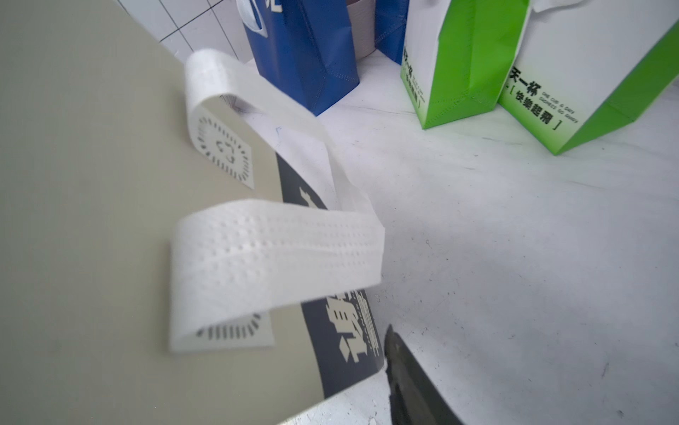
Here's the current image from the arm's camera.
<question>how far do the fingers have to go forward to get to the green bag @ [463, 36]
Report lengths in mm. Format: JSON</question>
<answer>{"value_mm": 236}</answer>
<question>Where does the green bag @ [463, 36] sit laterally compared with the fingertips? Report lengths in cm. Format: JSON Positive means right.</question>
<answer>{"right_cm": 13.7}</answer>
